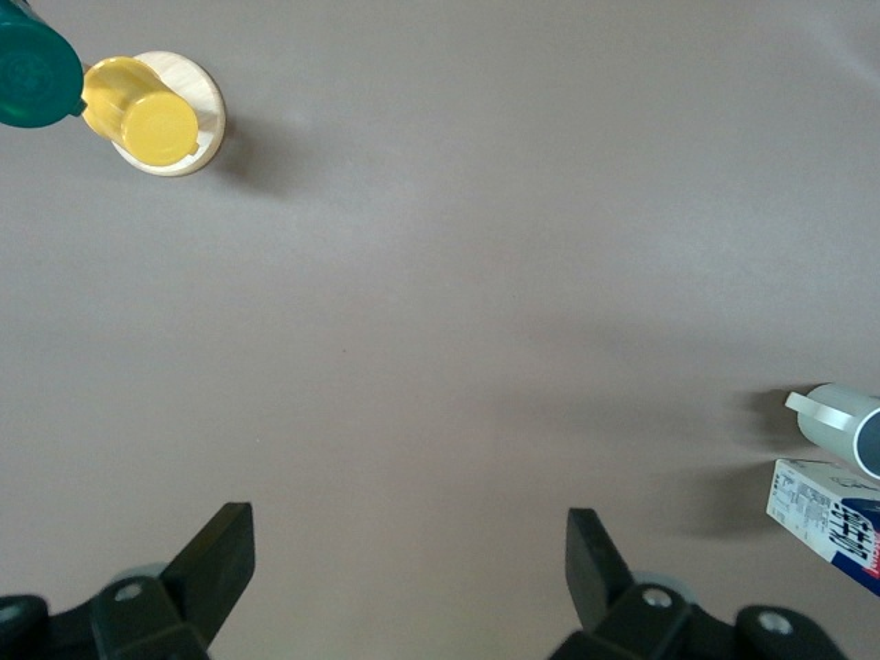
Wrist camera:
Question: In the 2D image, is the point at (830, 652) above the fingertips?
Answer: No.

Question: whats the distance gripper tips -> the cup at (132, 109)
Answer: 43.8 cm.

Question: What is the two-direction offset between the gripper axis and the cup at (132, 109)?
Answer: Left by 24.5 cm; up by 22.3 cm.

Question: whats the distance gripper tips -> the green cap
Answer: 36.7 cm.

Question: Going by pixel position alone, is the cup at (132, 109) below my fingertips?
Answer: No.

